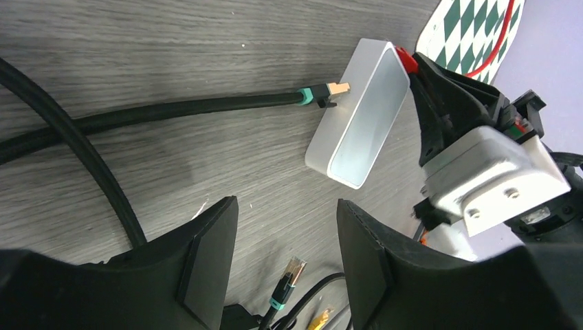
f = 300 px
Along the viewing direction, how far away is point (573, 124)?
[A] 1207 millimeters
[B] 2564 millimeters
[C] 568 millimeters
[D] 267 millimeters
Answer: C
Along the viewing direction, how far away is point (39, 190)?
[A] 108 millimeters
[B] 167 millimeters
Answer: A
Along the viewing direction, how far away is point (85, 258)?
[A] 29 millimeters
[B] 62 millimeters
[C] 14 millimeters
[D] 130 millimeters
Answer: D
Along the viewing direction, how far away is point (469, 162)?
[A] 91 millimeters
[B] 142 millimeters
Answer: B
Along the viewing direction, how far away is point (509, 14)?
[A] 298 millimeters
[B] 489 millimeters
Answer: B
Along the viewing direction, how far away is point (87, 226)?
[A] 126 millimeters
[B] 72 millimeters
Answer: A
